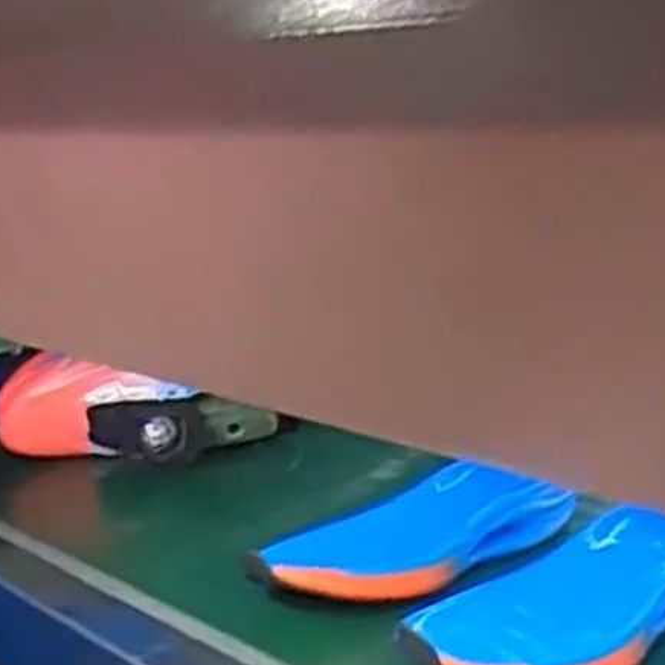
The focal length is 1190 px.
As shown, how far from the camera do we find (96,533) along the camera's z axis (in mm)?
1005

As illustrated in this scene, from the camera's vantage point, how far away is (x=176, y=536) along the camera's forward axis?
3.227ft

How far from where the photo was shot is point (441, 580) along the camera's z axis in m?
0.703

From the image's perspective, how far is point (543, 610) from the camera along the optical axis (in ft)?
2.161

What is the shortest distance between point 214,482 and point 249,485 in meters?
0.030

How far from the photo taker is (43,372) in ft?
3.168

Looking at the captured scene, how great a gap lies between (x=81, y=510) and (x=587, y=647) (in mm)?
518

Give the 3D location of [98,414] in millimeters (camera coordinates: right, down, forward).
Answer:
(-193, 67, 972)

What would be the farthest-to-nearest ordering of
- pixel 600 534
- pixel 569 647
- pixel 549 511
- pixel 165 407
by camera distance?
pixel 165 407 → pixel 549 511 → pixel 600 534 → pixel 569 647

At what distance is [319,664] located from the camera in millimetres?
666

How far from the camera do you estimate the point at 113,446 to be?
3.209 feet

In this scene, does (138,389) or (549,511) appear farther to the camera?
(138,389)

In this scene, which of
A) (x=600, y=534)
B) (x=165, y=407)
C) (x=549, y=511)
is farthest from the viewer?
(x=165, y=407)

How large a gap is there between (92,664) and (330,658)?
5.80 inches

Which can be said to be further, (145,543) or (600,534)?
(145,543)

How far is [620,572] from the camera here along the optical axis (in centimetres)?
67.9

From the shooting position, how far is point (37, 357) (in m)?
0.964

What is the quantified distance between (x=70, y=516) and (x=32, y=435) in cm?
8.0

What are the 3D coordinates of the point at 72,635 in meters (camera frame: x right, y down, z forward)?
(-0.157, 0.183, 0.715)

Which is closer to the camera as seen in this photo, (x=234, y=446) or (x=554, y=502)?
(x=554, y=502)

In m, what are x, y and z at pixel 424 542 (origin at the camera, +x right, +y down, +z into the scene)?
(0.059, 0.133, 0.757)

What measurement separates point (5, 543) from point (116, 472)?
0.464 feet

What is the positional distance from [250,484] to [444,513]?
0.812 feet
